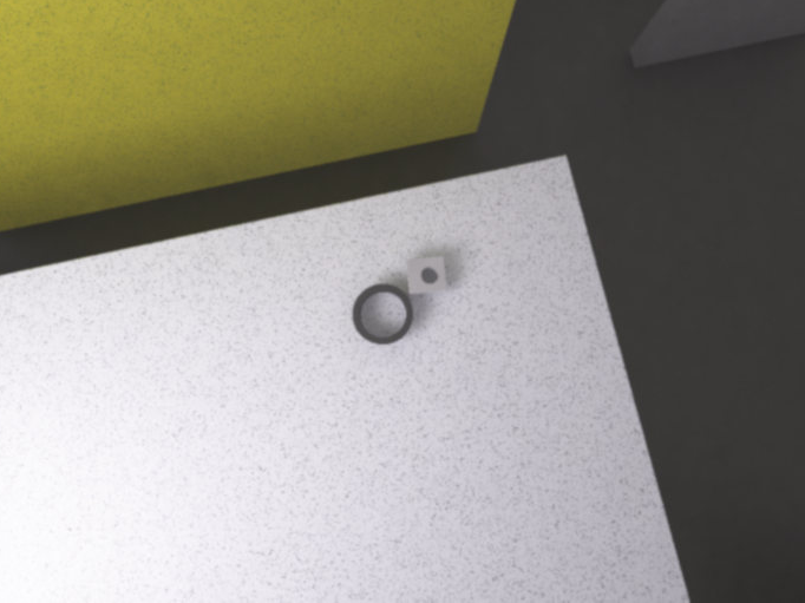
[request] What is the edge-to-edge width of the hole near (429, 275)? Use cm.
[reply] 2.9
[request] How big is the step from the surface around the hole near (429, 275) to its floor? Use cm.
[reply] 1.9
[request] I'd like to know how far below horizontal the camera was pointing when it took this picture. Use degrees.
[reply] 84
